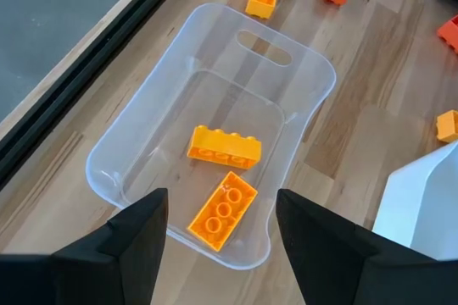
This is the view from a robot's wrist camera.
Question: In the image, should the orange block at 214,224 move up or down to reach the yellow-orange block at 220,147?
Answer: up

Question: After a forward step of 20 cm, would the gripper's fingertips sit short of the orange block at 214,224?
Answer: no

